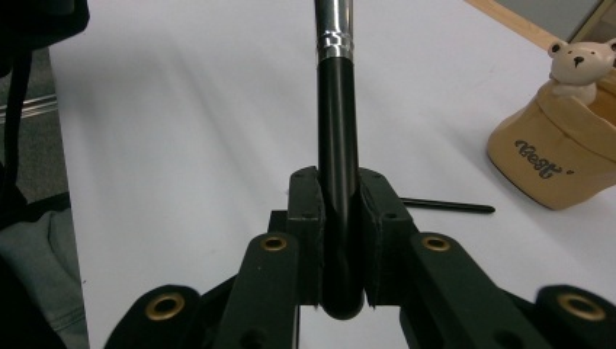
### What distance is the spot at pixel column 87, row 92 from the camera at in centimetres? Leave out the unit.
27.2

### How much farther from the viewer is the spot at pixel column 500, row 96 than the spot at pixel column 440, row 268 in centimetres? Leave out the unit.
25.3

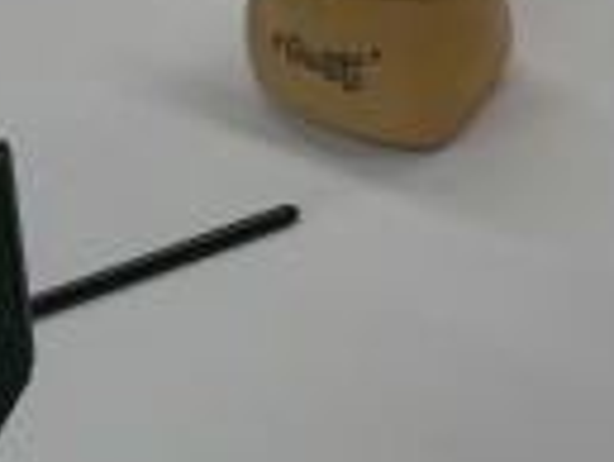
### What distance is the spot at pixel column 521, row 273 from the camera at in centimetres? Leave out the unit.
27.9

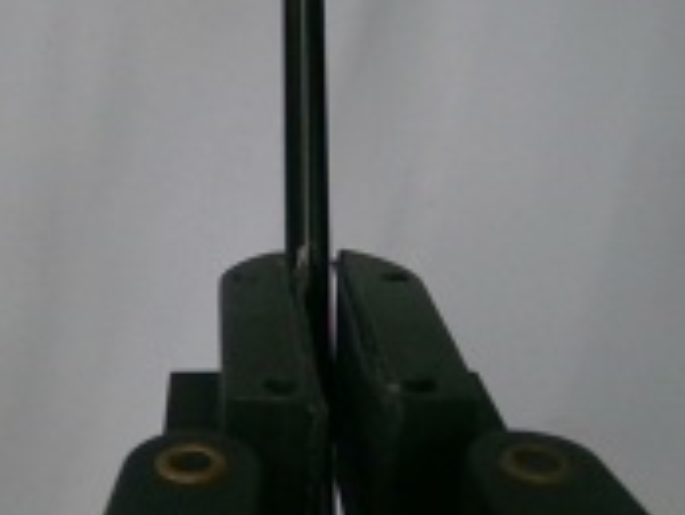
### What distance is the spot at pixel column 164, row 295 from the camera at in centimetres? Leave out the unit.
18.0

